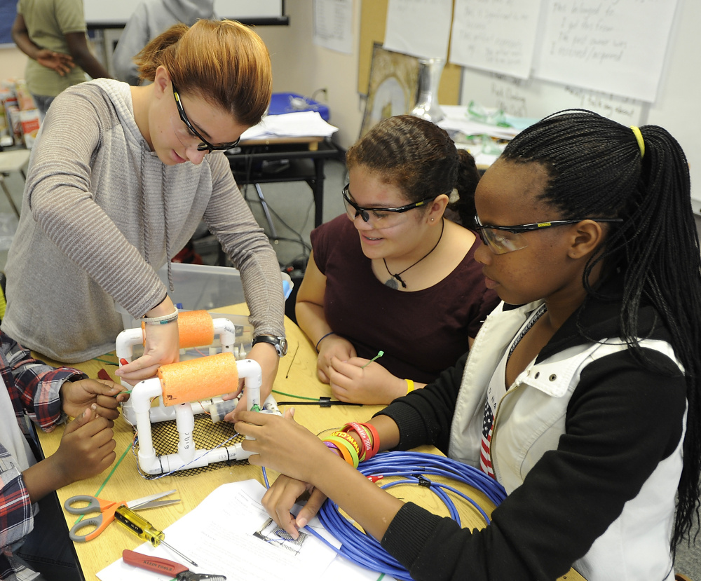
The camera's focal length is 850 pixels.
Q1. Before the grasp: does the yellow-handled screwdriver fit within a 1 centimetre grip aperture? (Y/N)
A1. N.

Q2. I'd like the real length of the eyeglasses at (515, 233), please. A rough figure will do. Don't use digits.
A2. Eighteen centimetres.

